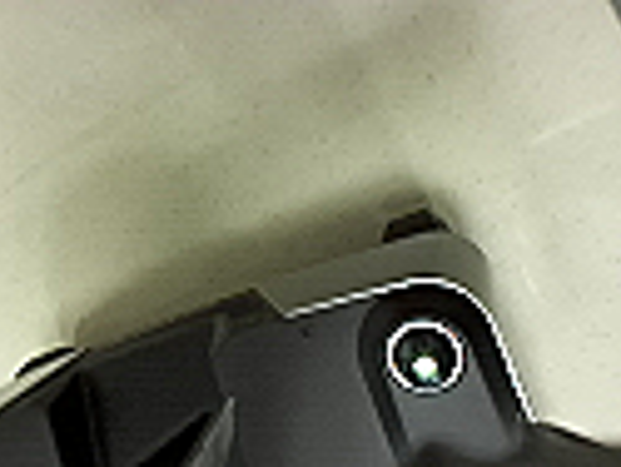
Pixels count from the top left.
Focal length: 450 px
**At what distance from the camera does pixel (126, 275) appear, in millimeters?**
714 millimeters

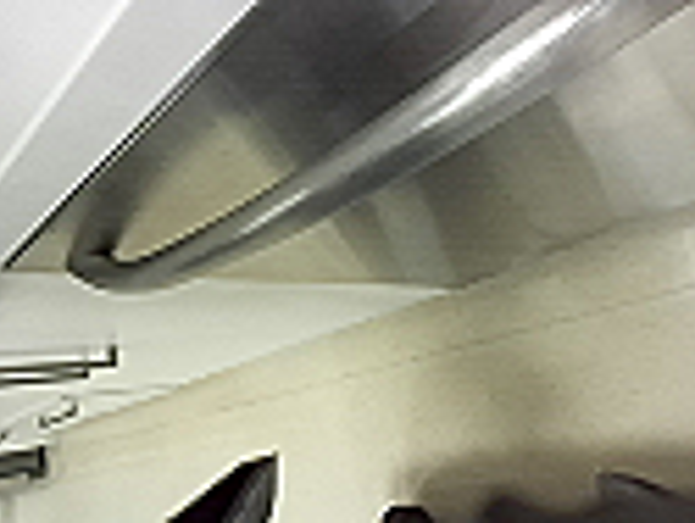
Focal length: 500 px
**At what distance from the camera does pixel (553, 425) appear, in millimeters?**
878 millimeters

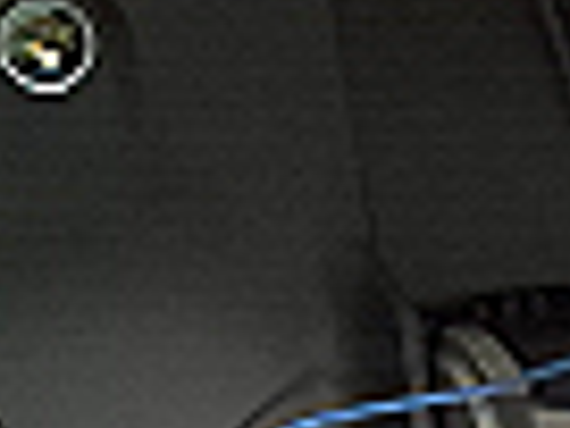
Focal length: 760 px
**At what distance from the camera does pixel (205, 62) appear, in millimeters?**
443 millimeters

